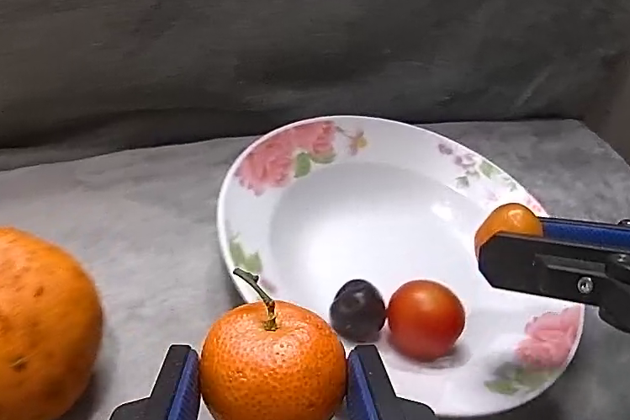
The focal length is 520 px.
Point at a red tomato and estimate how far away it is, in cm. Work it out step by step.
Pixel: (426, 318)
Edges: (426, 280), (426, 360)
Apparent size = 360 - 280 = 80 px
Physical size ≈ 3.3 cm
Depth = focal length × physical size / apparent size = 520 × 3.3 / 80 = 21.4 cm
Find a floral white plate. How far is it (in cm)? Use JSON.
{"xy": [323, 204], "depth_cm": 26.2}
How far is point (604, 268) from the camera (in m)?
0.126
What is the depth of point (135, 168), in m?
0.270
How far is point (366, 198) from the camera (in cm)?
27.3
